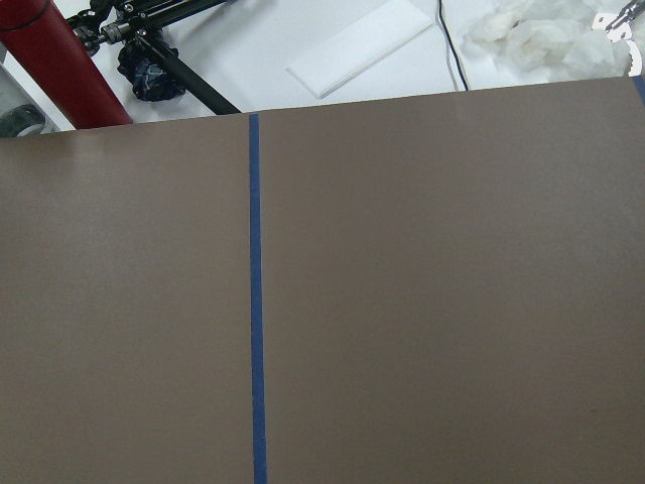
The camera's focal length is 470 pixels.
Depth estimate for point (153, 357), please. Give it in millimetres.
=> The camera is 398mm from point (153, 357).
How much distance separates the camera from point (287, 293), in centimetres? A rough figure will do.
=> Approximately 41cm.
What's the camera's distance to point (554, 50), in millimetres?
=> About 596mm.
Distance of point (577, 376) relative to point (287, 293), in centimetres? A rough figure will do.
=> That's roughly 24cm.
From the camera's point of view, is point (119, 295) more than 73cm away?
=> No
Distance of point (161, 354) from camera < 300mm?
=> No
